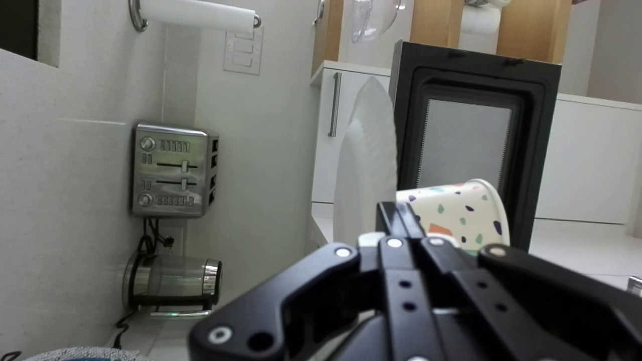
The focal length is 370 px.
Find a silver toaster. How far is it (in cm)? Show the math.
Pixel: (177, 149)
Endpoints: (172, 217), (177, 127)
Apparent size = sqrt((177 - 172)^2 + (217 - 127)^2) = 90 px
Actual size: about 24.2 cm
Distance from the camera = focal length * actual size / apparent size = 370 * 24.2 / 90 = 99.5 cm
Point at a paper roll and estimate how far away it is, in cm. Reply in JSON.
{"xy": [482, 16], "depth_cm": 119.0}
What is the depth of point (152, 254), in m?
1.09
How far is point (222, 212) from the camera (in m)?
1.30
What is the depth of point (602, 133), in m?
1.16
